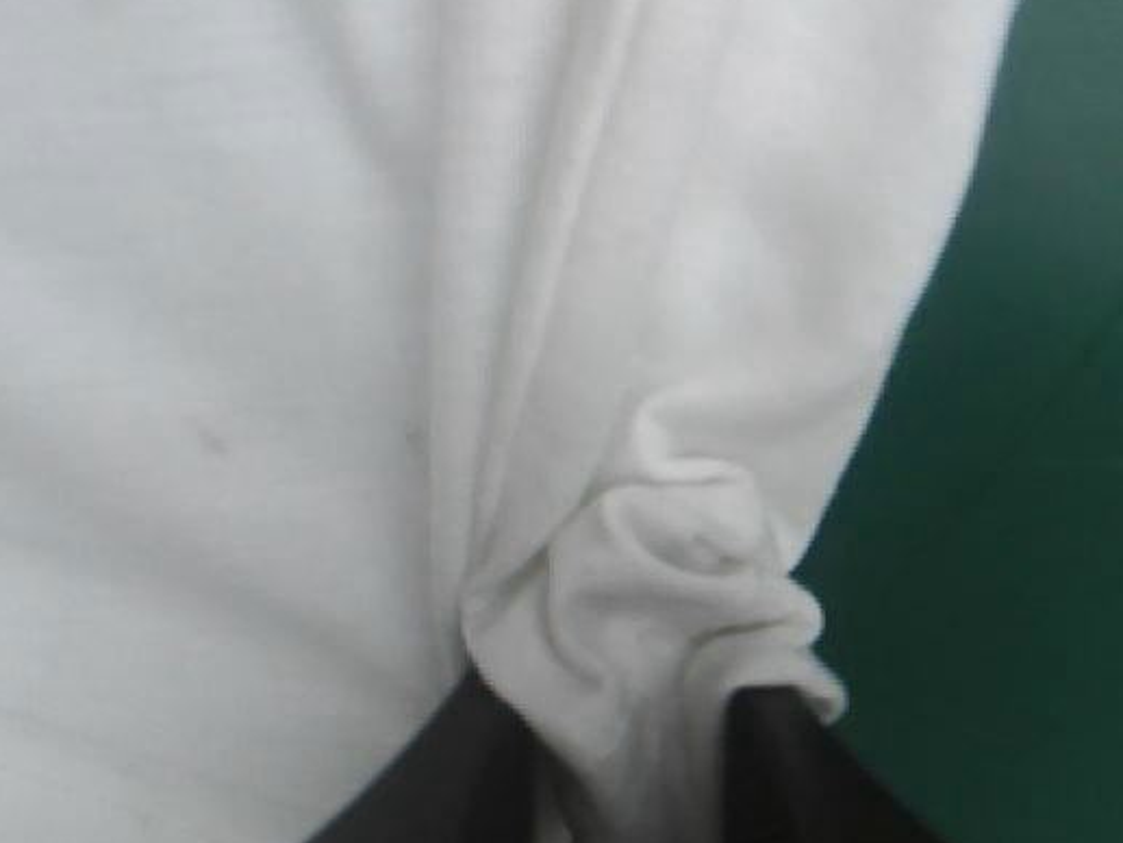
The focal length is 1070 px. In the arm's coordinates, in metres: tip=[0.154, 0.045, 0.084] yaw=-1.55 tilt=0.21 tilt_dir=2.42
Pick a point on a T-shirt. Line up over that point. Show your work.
T-shirt: at (394, 333)
Going straight down, the gripper lands at: (623, 737)
Error right in the picture ≈ -0.024 m
Error up in the picture ≈ 0.047 m
Picture right, in the arm's axes = (cos(yaw), sin(yaw)) = (cos(-1.55), sin(-1.55)) = (0.021, -1.000)
Picture up, in the arm's axes = (-sin(yaw), cos(yaw)) = (1.000, 0.021)
Move = error right × picture right + error up × picture up = -0.024 × (0.021, -1.000) + 0.047 × (1.000, 0.021) = (0.046, 0.025) m
Goal = tip + move = (0.154, 0.045) + (0.046, 0.025) = (0.200, 0.070) m
Length of the move = √(0.046² + 0.025²) = 0.052 m
Lined up before the move (within 0.02 m)? 0.052 ≥ 0.02, so no
